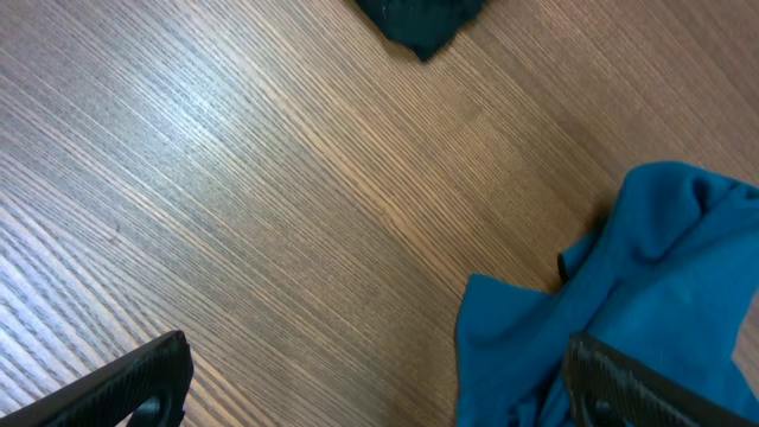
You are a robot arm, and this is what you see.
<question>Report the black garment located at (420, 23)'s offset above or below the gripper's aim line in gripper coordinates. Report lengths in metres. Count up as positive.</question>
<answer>0.074</answer>
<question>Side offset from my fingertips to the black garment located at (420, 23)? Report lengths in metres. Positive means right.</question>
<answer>0.024</answer>
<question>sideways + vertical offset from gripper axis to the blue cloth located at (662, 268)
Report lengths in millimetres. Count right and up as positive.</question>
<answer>(157, -48)</answer>
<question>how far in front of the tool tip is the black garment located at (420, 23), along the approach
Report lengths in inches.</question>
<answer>7.0</answer>
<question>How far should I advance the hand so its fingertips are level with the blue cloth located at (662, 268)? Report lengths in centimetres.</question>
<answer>10.7</answer>
